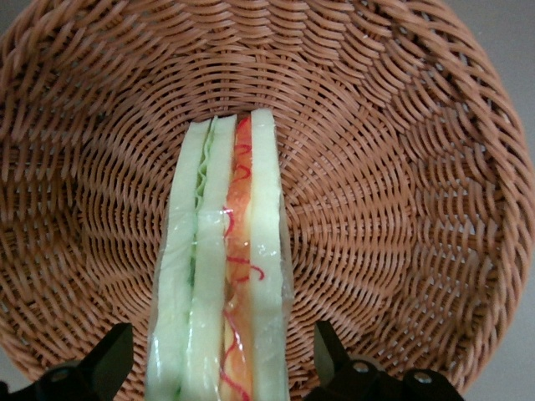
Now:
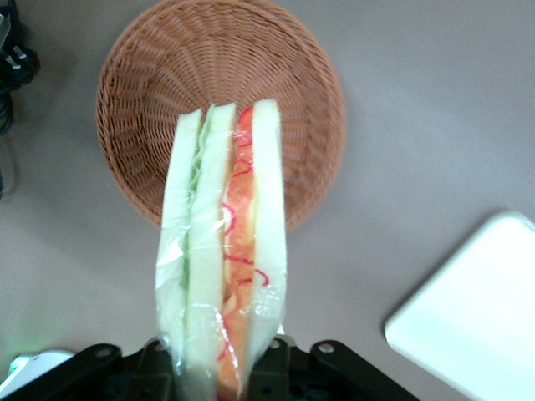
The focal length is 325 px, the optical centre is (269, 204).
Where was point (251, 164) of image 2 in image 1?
moved
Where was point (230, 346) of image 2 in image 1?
moved
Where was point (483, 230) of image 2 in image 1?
out of view
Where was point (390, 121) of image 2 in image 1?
out of view
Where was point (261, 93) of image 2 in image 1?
[328, 174]
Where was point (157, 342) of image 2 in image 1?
on the gripper
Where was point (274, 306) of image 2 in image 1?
moved
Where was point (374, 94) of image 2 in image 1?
out of view
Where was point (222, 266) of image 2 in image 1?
moved
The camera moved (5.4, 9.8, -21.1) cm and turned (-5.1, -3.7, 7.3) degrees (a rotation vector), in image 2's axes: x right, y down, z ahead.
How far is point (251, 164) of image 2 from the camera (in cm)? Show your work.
Same point in image 1: it moved, so can't triangulate
Depth by eye: about 14.4 cm
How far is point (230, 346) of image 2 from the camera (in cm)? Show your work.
Same point in image 1: it moved, so can't triangulate
Depth by eye: about 11.3 cm
